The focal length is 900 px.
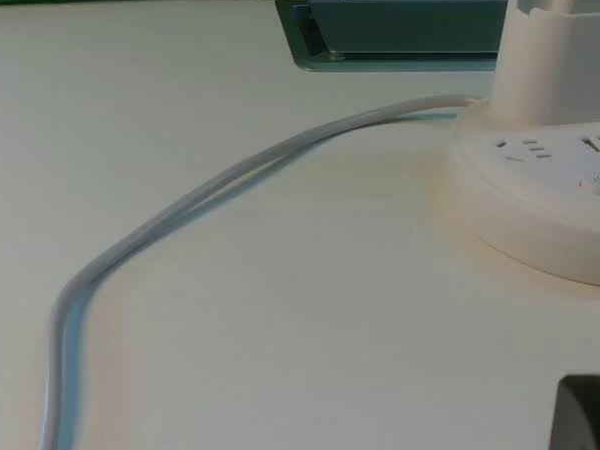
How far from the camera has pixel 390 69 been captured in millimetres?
536

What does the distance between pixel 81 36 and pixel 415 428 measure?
34.8 centimetres

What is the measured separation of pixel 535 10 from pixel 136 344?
22.5cm

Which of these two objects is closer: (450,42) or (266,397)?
(266,397)

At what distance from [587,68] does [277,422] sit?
0.22 meters

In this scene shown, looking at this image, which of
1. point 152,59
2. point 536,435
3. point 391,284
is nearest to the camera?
point 536,435

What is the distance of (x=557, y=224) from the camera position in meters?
0.37

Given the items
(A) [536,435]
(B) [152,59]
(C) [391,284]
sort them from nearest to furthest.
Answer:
(A) [536,435] → (C) [391,284] → (B) [152,59]

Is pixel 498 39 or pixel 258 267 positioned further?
pixel 498 39

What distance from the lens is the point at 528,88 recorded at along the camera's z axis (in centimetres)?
41.8

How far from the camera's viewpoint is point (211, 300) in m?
0.36

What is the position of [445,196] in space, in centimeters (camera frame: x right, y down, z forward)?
(6.9, -1.4, 43.1)

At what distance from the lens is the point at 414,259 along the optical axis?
39.0 centimetres

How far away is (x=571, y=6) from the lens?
403 mm

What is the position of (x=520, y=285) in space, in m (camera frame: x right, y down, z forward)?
(0.093, 0.025, 0.380)

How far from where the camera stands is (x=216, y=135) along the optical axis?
467mm

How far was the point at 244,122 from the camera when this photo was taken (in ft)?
1.57

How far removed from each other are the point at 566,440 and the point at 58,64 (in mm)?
460

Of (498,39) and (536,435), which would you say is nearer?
(536,435)

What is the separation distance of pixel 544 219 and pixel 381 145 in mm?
118

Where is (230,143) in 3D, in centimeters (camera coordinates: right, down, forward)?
(-3.6, -4.2, 46.0)

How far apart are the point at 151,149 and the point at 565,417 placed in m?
0.36

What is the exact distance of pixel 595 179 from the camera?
15.21 inches
